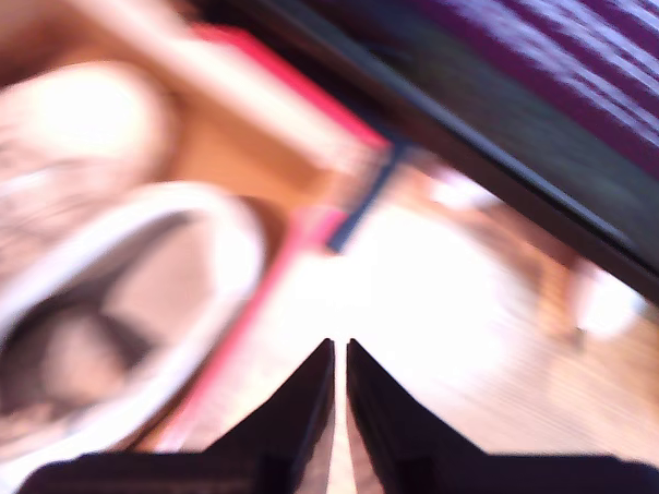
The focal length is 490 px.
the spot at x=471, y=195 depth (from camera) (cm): 34.0
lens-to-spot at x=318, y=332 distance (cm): 31.1
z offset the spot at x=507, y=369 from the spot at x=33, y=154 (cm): 8.2
